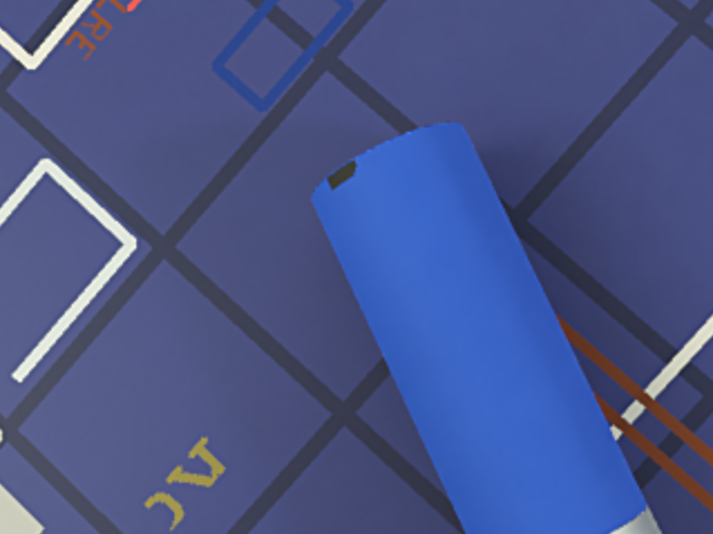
1. How far does the spot at (59, 74) lie from the point of view of this shot, in centimetres? Say it as you would aloud.
Sixteen centimetres.
2. Looking at this photo, would you say the spot at (338, 523) is nearer to the camera than the battery at (515, 430)?
No.
3. Please determine how far apart the spot at (338, 523) and the battery at (515, 430) are. [centimetres] Say it as you would aloud.
Three centimetres.
4. Where along the depth axis is the spot at (363, 260), counting from the camera, in centimetres? Say it as you would aloud.
Thirteen centimetres.
5. Along the viewing direction, how far away is the spot at (34, 30), in centimetres? Say it as you would aloud.
Sixteen centimetres.
6. Camera-to-spot at (474, 284) range, in centimetres? Say it as you would aloud.
Twelve centimetres.
7. Tell me the distance from the camera to the spot at (253, 30). [centimetres] Say it as you would aloud.
Fifteen centimetres.
